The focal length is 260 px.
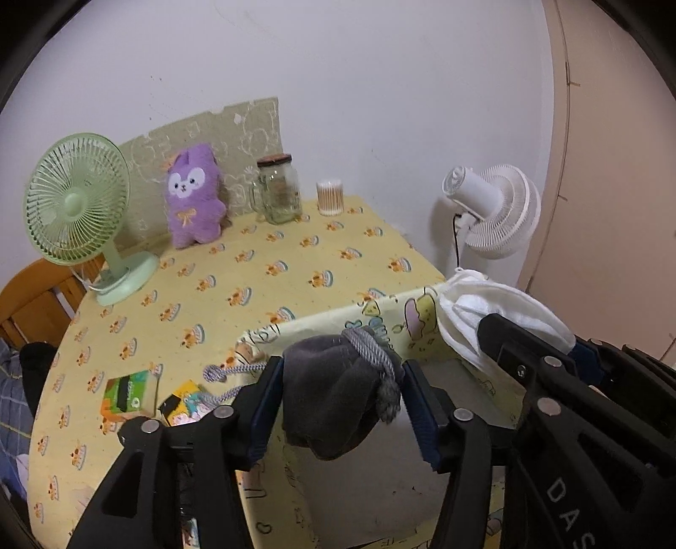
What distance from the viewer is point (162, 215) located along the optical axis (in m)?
0.520

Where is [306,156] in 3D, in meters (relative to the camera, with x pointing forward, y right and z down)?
(0.568, -0.084, -0.340)

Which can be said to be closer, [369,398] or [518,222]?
[369,398]

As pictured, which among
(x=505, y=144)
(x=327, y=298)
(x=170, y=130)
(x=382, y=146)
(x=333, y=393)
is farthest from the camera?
(x=505, y=144)

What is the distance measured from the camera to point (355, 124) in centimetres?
55.0

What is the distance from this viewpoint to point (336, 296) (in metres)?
0.337

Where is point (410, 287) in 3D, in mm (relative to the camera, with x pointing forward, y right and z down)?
(341, 92, -11)

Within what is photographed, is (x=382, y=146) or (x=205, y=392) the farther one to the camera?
(x=382, y=146)

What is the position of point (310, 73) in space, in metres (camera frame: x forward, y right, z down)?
(0.436, -0.072, -0.514)

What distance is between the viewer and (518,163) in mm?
743

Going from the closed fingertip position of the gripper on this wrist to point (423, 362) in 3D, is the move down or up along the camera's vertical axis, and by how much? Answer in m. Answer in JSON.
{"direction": "down", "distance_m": 0.025}

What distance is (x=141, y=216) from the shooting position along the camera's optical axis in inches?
19.59

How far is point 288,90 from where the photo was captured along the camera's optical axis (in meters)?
0.451

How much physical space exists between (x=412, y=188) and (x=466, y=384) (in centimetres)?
64.6

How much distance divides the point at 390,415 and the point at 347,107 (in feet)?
2.166

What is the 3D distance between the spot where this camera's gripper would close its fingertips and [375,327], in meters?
0.057

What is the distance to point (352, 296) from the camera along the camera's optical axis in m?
0.334

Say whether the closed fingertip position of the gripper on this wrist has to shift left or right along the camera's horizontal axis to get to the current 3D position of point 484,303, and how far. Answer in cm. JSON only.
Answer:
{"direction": "right", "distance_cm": 6.7}

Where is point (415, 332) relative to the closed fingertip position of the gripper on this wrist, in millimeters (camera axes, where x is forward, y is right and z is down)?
(65, 58, -6)

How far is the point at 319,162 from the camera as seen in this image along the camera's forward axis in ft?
1.926

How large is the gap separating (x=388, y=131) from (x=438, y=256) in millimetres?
488

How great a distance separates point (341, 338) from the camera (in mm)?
110

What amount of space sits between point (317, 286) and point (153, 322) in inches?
10.17

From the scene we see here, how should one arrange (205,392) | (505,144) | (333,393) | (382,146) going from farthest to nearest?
(505,144) → (382,146) → (205,392) → (333,393)

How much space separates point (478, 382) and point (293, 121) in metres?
0.618

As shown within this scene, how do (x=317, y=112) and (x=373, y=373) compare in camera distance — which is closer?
(x=373, y=373)

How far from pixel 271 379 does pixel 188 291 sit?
1.159 ft
